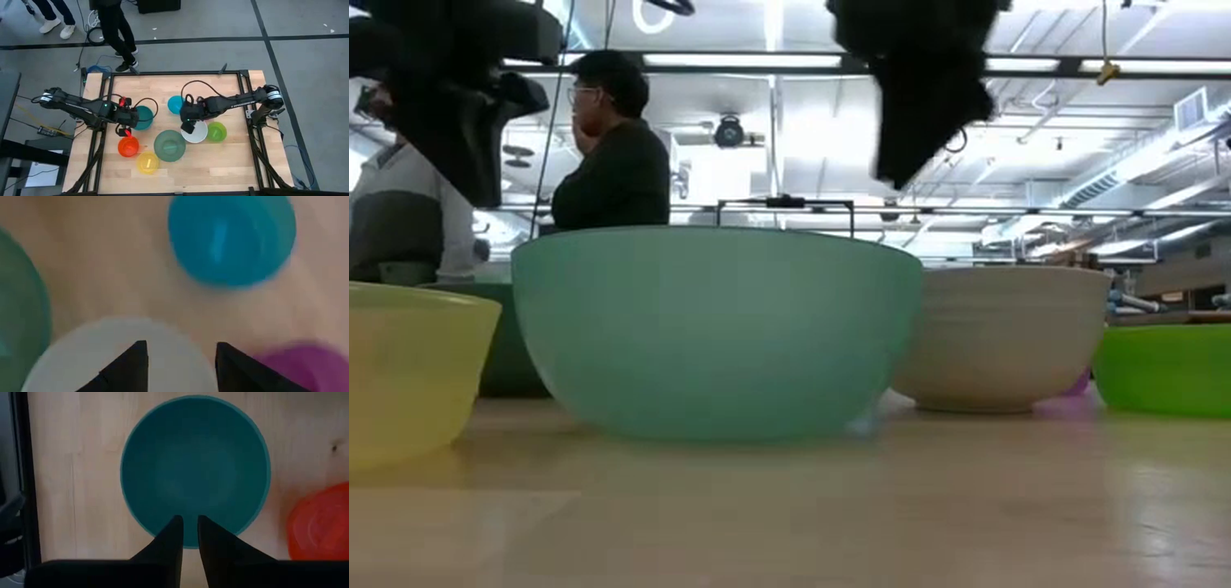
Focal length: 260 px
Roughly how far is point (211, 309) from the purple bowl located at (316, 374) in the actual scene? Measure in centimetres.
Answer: 12.5 centimetres
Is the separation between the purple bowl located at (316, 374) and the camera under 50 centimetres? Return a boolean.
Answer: true
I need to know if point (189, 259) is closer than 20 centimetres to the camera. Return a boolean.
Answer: false
